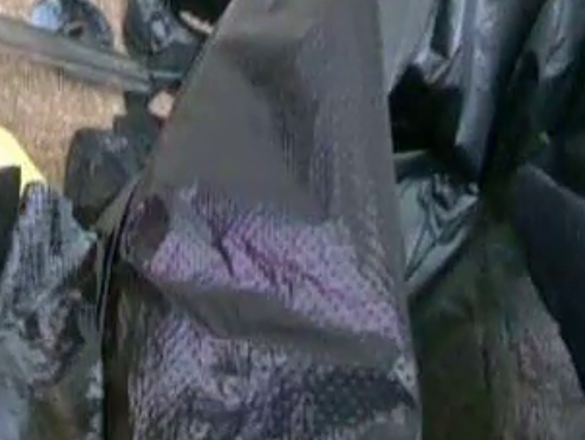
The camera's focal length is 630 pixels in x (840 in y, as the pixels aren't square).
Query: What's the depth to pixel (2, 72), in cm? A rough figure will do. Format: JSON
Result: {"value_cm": 40}
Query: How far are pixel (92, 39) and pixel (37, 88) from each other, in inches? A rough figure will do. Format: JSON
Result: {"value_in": 2}
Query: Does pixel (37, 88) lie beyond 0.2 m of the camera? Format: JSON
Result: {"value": true}
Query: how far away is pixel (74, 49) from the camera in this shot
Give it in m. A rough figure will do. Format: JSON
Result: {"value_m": 0.42}
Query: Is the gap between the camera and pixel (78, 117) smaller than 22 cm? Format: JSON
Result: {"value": false}
